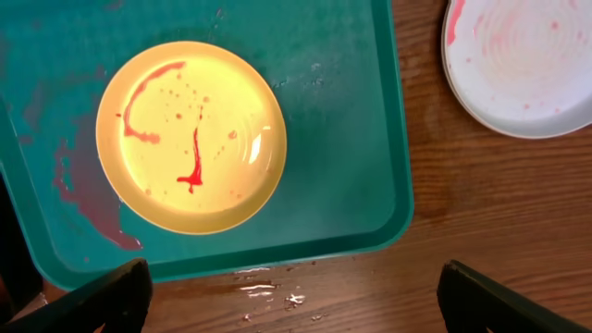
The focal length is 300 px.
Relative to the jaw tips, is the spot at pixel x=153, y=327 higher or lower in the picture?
lower
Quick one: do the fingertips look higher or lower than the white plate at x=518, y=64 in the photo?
lower
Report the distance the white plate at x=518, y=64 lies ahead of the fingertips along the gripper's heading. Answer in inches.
8.8 inches
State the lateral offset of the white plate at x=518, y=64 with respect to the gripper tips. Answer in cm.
21.1 centimeters right
